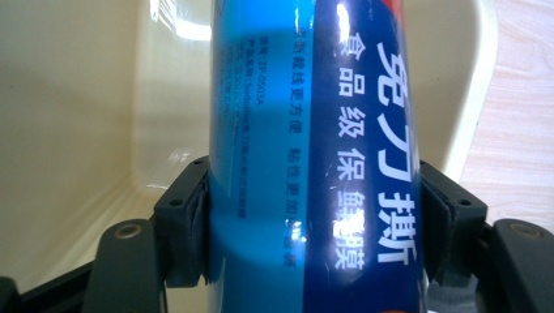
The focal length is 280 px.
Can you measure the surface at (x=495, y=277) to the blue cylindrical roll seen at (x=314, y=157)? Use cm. 5
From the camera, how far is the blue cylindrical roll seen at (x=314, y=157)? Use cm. 6
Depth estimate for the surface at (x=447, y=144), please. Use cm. 11
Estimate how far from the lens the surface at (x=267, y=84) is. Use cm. 6
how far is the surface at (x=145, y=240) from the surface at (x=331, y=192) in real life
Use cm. 4
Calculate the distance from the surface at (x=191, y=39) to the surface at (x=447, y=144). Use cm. 19
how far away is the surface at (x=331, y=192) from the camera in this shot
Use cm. 6
